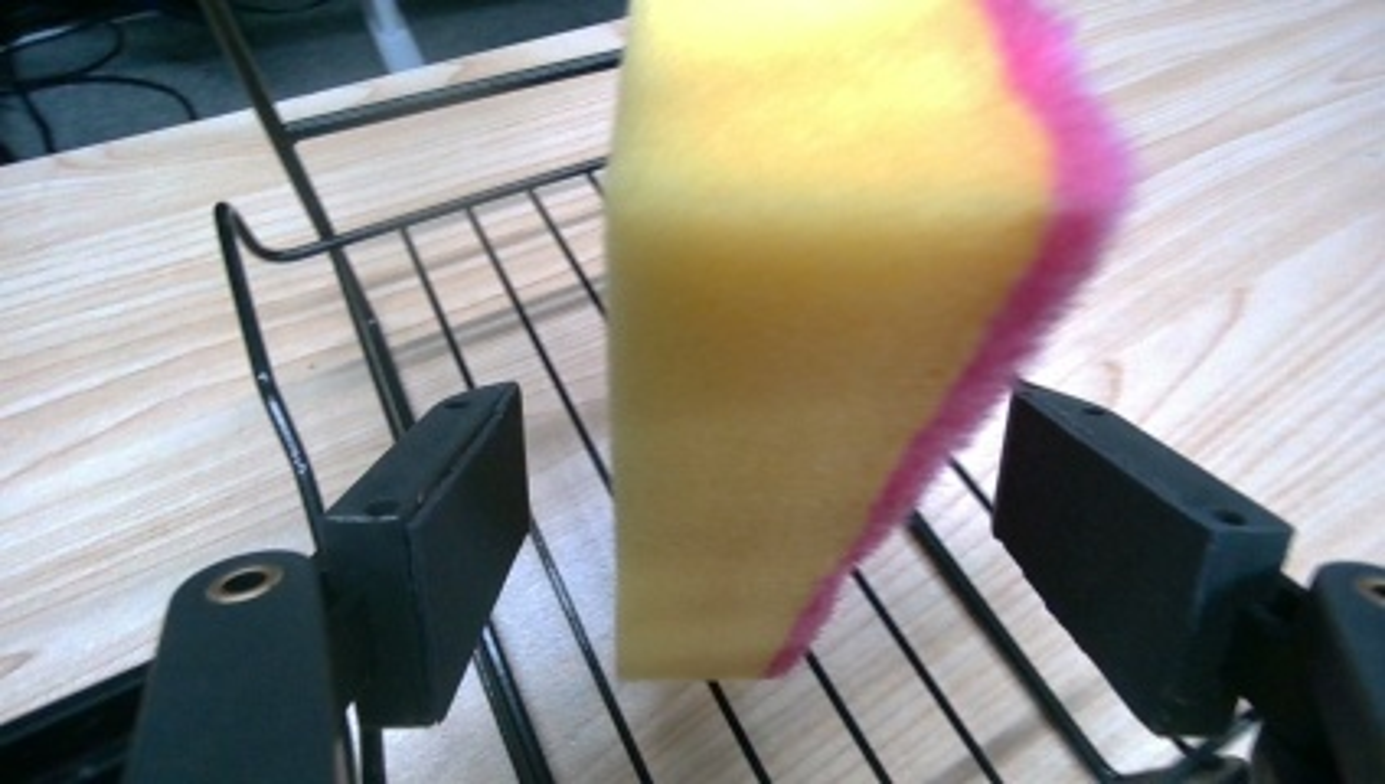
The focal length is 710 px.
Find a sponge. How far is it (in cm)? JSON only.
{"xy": [867, 181], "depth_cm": 4.1}
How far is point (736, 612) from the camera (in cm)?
9.5
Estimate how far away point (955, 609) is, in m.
0.17
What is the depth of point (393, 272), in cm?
21.9
